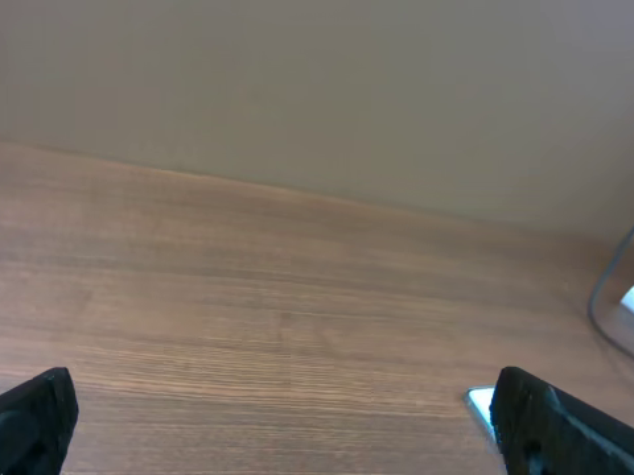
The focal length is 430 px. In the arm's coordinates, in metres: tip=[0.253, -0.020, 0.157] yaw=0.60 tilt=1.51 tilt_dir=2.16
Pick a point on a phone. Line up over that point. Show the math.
Phone: at (478, 395)
Spot straight below the gripper: below the picture
Gap right in the picture ≈ 0.189 m
Gap up in the picture ≈ 0.168 m
Picture right, in the arm's axes = (cos(yaw), sin(yaw)) = (cos(0.60), sin(0.60)) = (0.825, 0.565)
Picture up, in the arm's axes = (-sin(yaw), cos(yaw)) = (-0.565, 0.825)
Move = gap right × picture right + gap up × picture up = 0.189 × (0.825, 0.565) + 0.168 × (-0.565, 0.825) = (0.061, 0.245) m
Target = tip + move = (0.253, -0.020) + (0.061, 0.245) = (0.314, 0.225) m
Distance to move = √(0.061² + 0.245²) = 0.252 m
Lined up before the move (within 0.02 m)? 0.252 ≥ 0.02, so no
